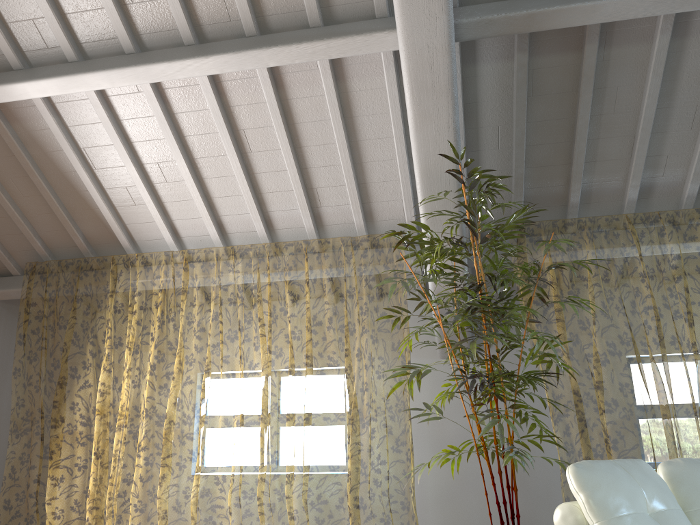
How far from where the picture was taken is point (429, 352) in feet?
18.2

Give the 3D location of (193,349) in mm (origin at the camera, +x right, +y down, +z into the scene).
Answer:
(-3350, 1861, 12945)

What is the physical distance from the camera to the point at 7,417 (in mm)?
5934

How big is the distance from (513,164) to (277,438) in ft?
31.2

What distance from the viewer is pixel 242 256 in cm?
1372

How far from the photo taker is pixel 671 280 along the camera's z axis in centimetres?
962

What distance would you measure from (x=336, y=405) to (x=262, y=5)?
31.1 ft

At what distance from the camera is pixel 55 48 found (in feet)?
13.7

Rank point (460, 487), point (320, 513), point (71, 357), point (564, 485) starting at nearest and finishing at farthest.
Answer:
point (460, 487)
point (564, 485)
point (320, 513)
point (71, 357)

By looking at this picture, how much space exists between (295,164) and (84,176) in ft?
5.72

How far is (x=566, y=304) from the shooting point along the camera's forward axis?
10.5m

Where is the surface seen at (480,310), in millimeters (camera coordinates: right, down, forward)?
(742, 271, 3454)

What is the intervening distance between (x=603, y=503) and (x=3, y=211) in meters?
5.27

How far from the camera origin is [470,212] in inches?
134

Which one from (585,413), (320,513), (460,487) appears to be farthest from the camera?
(320,513)

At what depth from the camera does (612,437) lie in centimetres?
925

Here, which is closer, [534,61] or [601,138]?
[534,61]

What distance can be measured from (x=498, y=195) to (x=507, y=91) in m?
0.93

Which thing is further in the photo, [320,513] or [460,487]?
[320,513]

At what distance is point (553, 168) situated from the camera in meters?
4.60

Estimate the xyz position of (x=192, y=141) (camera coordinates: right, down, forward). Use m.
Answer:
(-1.21, -0.93, 4.65)

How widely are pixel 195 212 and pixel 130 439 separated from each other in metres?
10.3

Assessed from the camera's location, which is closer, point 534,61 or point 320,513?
point 534,61
